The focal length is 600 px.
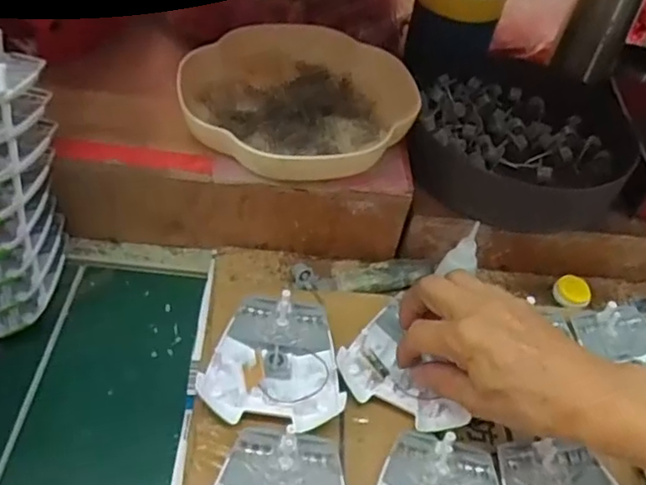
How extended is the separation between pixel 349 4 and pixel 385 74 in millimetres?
85

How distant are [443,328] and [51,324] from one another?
30.1 centimetres

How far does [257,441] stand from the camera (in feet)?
1.325

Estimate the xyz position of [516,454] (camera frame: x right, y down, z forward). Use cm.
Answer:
(13.7, 15.0, 42.2)

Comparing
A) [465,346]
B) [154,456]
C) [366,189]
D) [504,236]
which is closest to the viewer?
[465,346]

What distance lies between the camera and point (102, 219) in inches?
20.01

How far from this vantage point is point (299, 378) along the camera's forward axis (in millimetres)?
446

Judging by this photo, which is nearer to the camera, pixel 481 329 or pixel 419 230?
pixel 481 329

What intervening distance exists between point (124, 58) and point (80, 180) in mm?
155

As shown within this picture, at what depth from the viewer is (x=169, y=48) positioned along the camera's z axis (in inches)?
23.34

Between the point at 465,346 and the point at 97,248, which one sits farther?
the point at 97,248

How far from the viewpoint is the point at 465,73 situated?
635 mm

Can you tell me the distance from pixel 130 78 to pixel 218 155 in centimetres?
15.3

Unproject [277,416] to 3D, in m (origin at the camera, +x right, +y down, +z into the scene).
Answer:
(-0.032, 0.121, 0.417)

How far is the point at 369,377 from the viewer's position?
44.6 centimetres

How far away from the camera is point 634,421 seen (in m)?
0.324

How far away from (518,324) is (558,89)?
0.355m

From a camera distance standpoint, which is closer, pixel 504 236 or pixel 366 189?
pixel 366 189

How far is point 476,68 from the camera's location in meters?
0.633

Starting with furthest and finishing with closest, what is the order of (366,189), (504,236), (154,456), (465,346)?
(504,236) → (366,189) → (154,456) → (465,346)

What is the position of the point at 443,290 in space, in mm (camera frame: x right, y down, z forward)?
(83, 33, 409)

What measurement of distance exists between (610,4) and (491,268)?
0.921 feet

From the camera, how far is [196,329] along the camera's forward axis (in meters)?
0.481
